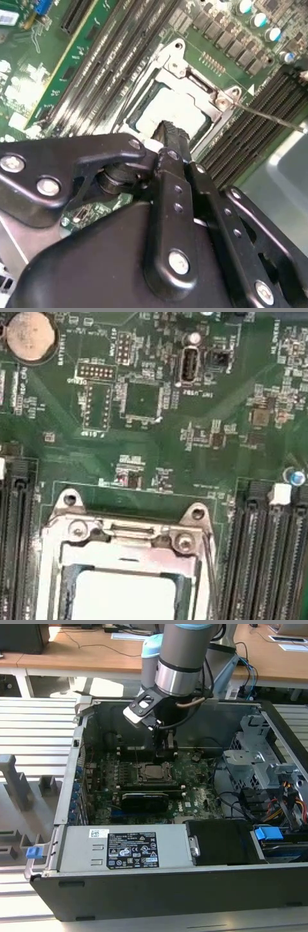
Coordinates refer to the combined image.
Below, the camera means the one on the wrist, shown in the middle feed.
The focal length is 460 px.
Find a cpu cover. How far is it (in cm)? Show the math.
Location: (129, 533)
Opposite edges: (36, 588), (215, 595)
Size in pixels = √((215 - 36)² + (595 - 588)²) = 179 px
Real size ≈ 7.9 cm
Depth = focal length · real size / size in pixels = 460 · 7.9 / 179 = 20.3 cm
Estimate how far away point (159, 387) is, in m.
0.194
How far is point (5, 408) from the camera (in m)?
0.194
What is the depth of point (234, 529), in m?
0.197
